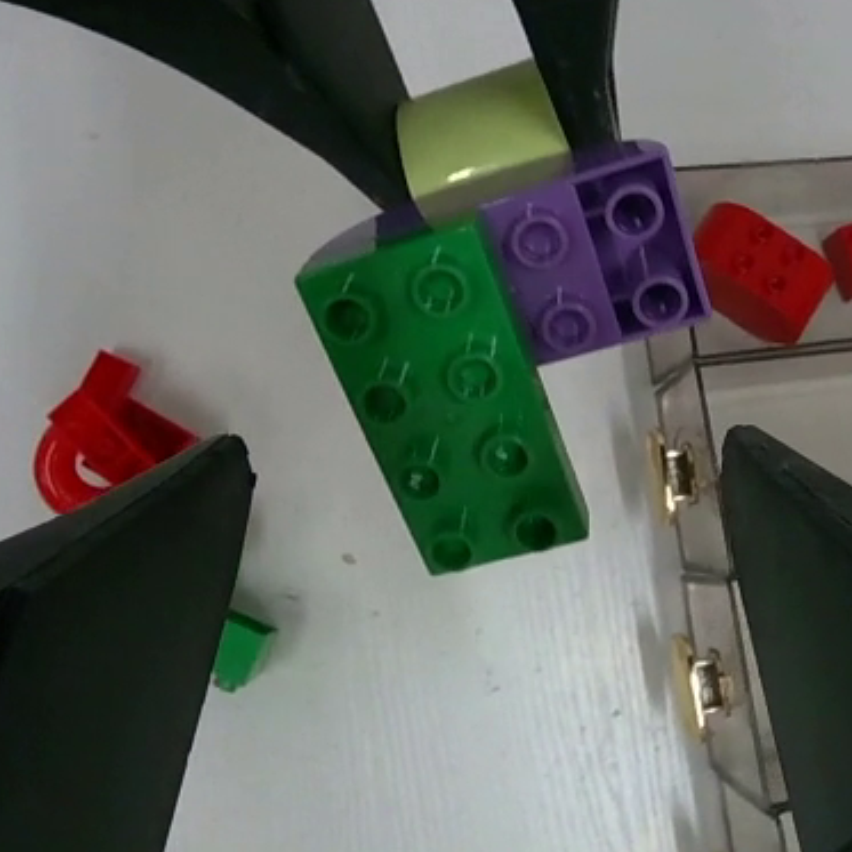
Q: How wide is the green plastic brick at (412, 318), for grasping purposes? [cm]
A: 3.2 centimeters
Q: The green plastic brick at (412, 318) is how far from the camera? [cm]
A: 14.9 centimeters
